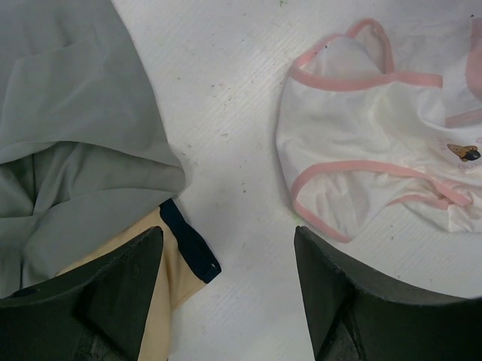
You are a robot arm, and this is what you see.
- fingertips—the fabric at (380, 124) distance in cm? Digits only.
= 16.2
- How far sideways must you move the gripper to be aligned with the small bear badge in cm?
= right by 19.2
- is the grey cloth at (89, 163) left of the jaws
Yes or no?
= yes
